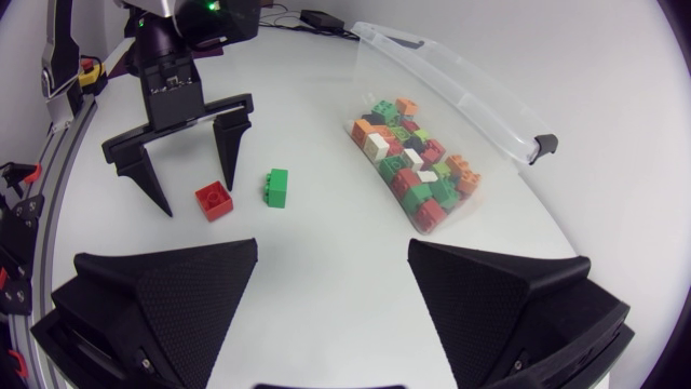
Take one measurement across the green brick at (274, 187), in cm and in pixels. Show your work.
True size ≈ 4.2 cm
Edges: (274, 206), (276, 169)
Size in the image = √((276 − 274)² + (206 − 169)²) = 37 px
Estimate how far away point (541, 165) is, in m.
0.438
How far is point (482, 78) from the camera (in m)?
0.309
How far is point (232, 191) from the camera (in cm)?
27.3
